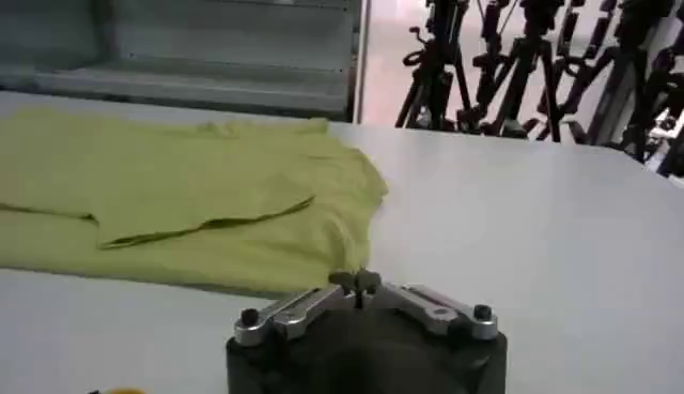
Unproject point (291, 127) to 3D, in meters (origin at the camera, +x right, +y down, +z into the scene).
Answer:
(-0.078, -0.107, 0.503)

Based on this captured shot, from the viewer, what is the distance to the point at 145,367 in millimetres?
171

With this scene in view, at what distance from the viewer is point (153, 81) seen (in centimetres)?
102.1

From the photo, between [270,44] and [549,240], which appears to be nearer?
[549,240]

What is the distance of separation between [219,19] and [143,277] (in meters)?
1.25

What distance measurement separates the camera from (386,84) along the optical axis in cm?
128.9

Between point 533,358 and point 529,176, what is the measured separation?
0.904 feet

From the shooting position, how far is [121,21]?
1255 millimetres

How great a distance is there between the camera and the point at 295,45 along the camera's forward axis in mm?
1244

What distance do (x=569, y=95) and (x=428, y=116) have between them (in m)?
0.56

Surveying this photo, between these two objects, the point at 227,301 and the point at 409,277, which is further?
the point at 409,277

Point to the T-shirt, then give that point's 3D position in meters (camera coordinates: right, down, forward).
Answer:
(191, 192), at (-0.144, -0.011, 0.329)

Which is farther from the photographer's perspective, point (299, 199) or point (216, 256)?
point (299, 199)

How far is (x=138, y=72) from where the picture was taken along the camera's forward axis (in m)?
1.12

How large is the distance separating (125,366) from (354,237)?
0.16 meters

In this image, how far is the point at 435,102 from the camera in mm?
961

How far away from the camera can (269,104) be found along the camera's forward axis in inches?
38.70

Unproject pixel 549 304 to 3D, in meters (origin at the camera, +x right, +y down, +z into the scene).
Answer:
(0.132, 0.065, 0.228)
